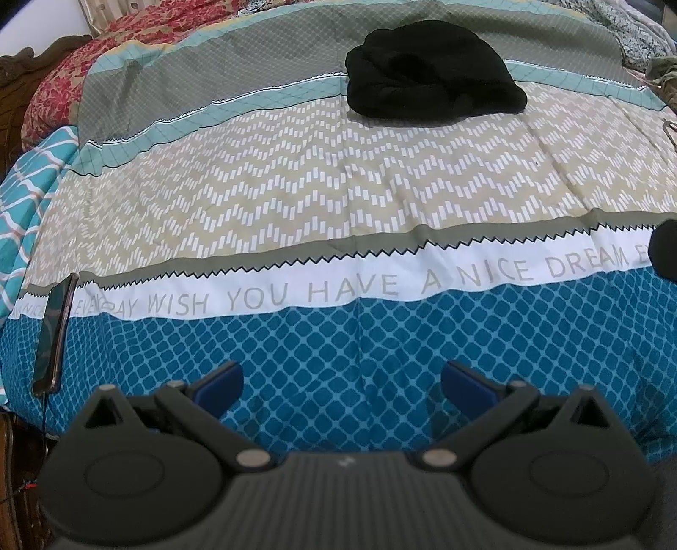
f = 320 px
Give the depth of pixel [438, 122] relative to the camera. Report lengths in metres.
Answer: Around 0.307 m.
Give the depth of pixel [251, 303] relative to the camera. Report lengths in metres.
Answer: Around 0.220 m.
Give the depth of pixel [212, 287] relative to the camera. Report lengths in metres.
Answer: Around 0.233 m.
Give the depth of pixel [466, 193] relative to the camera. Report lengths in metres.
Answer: Around 0.241 m.
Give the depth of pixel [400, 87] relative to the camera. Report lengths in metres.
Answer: Around 0.284 m.
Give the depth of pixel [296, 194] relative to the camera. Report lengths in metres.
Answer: Around 0.273 m.
